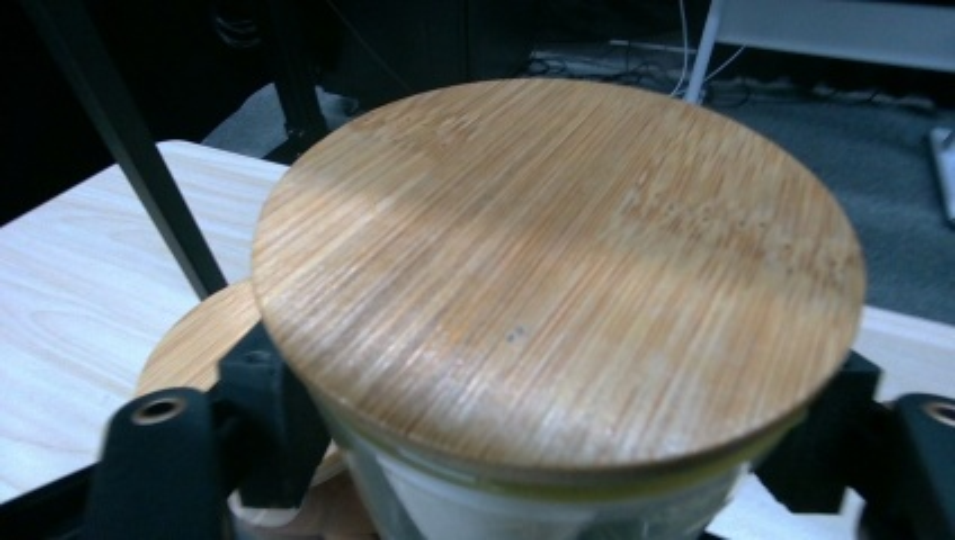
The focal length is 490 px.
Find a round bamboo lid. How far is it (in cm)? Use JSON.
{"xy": [557, 271], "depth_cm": 4.3}
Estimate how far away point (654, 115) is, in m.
0.062
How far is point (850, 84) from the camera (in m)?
1.758
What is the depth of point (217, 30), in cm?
129.9
